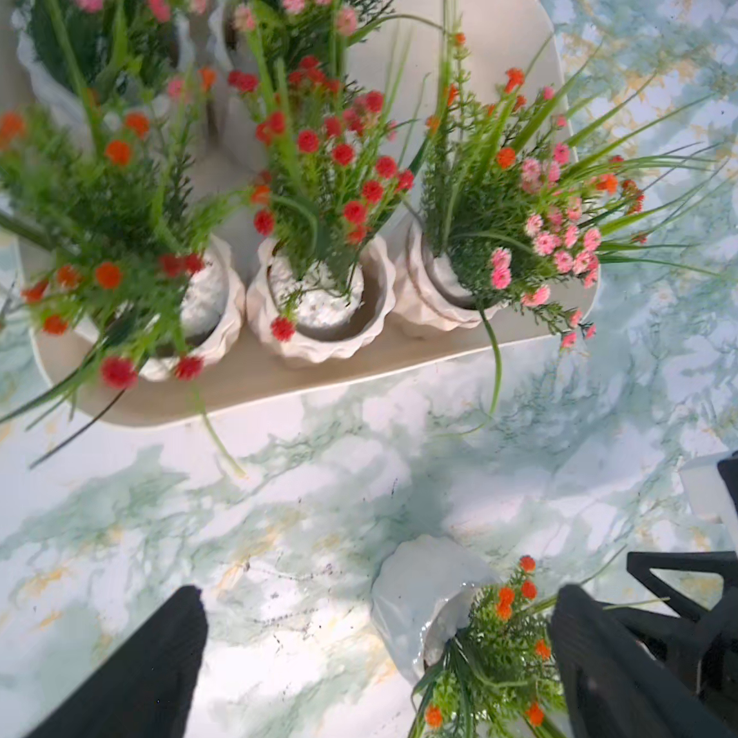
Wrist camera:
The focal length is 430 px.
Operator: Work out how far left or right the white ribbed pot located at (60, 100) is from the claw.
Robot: 0.156 metres left.
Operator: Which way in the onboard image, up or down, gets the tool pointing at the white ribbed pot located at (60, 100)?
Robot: Up.
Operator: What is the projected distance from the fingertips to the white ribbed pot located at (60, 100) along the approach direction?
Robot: About 0.187 metres.
